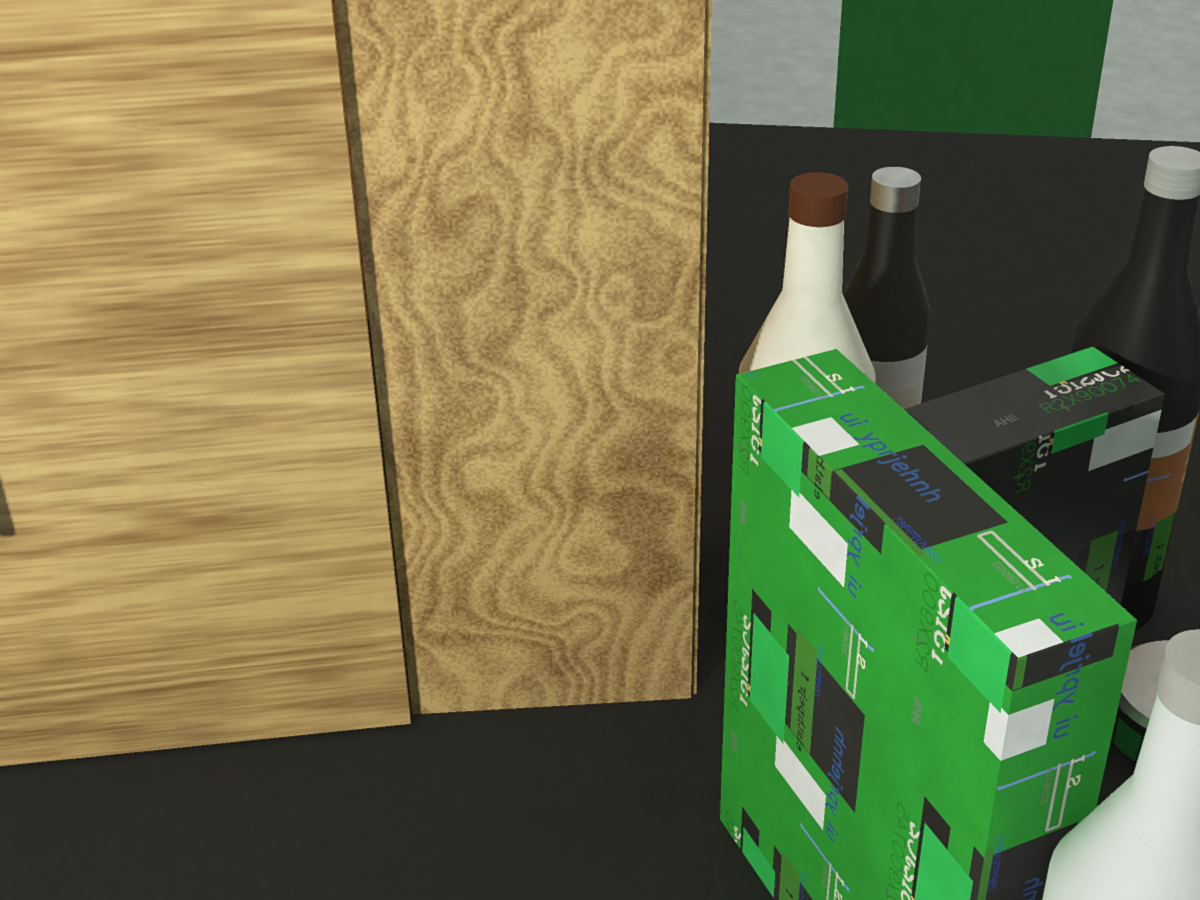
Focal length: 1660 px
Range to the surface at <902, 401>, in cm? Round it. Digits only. 109
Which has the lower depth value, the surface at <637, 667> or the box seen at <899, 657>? box seen at <899, 657>
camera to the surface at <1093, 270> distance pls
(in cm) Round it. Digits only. 141
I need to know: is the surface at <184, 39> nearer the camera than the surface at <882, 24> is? Yes.
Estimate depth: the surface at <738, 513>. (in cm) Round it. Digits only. 78
